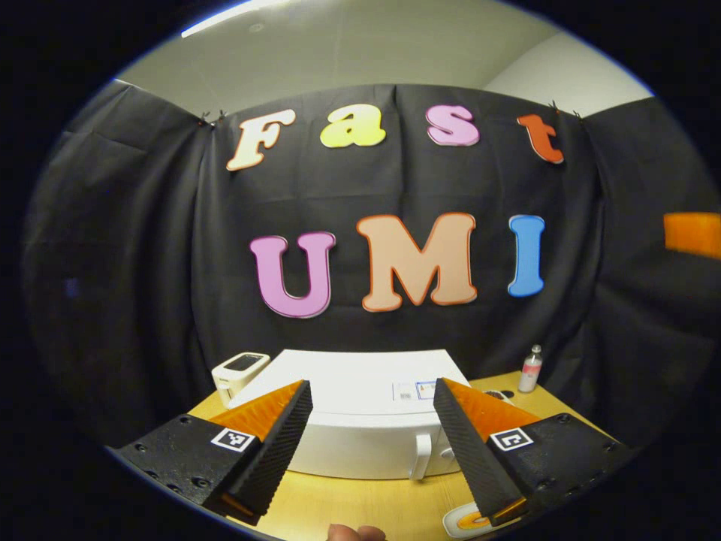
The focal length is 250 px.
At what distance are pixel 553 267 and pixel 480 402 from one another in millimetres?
741

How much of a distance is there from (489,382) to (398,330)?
39.0cm

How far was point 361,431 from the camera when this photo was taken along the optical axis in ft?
0.858

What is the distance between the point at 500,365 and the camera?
2.143 feet

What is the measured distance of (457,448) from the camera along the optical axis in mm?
77

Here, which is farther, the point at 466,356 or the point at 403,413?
the point at 466,356

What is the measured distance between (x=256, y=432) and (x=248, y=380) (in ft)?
1.937

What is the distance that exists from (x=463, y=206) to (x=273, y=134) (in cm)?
73.1

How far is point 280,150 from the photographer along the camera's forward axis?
0.713 meters

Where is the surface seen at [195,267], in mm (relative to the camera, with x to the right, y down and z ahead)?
(-620, -18, 749)

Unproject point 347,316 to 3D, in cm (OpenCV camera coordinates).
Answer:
(-3.9, 15.3, 68.8)

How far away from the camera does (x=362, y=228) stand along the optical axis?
661mm

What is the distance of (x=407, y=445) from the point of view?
0.850ft

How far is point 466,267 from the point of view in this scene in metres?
0.622

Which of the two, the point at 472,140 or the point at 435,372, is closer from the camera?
the point at 435,372

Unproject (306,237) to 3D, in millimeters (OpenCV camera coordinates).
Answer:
(-161, -111, 700)

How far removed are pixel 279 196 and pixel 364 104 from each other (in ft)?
1.583

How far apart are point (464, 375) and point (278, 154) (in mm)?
1060

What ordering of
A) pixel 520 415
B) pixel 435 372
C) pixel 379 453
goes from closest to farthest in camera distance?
pixel 520 415, pixel 379 453, pixel 435 372

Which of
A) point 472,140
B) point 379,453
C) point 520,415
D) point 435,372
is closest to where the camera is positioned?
point 520,415

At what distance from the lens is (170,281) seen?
651 millimetres

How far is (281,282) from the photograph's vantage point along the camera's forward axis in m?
0.724

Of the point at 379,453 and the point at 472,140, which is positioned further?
the point at 472,140
